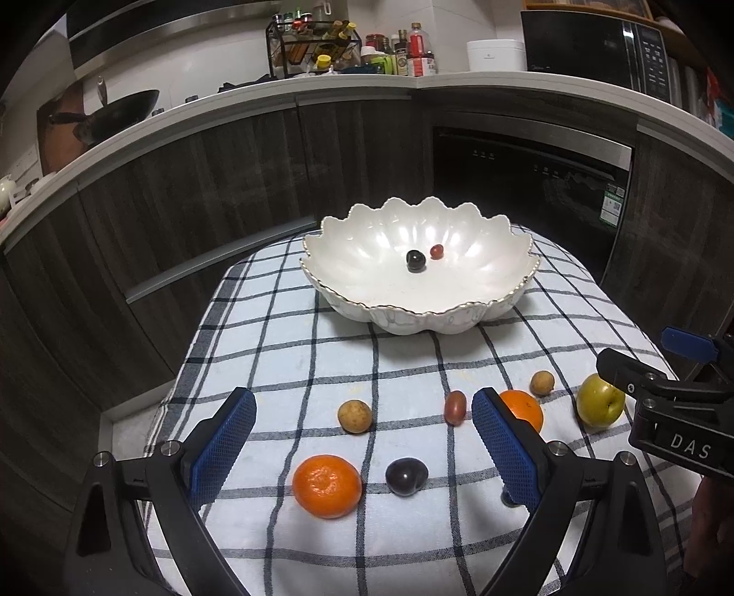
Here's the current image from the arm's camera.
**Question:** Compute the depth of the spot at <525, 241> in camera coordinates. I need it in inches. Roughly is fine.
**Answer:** The camera is 12 inches from the spot at <525, 241>.

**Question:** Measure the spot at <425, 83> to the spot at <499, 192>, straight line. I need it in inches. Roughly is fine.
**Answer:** 15 inches or so.

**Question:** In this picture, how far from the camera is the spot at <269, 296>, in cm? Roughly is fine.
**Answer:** It's roughly 36 centimetres from the lens.

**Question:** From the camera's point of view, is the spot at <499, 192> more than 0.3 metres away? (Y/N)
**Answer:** Y

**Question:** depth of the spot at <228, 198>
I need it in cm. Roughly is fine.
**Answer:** I'd say 60 centimetres.

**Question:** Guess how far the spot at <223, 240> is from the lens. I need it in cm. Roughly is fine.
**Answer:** 65 centimetres or so.

